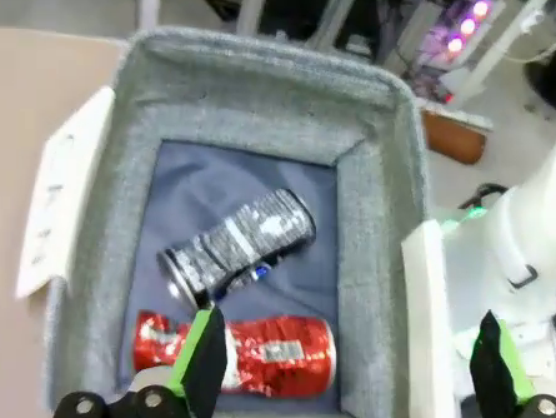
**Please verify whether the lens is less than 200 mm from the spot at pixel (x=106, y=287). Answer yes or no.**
no

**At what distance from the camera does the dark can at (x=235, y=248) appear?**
330 mm

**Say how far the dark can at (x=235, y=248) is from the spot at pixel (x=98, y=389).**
141 mm

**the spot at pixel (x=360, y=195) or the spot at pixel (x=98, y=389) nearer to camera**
the spot at pixel (x=98, y=389)

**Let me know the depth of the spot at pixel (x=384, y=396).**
296 mm

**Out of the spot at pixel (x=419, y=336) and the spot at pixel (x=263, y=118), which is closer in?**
the spot at pixel (x=419, y=336)

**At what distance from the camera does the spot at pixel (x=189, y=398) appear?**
110 mm

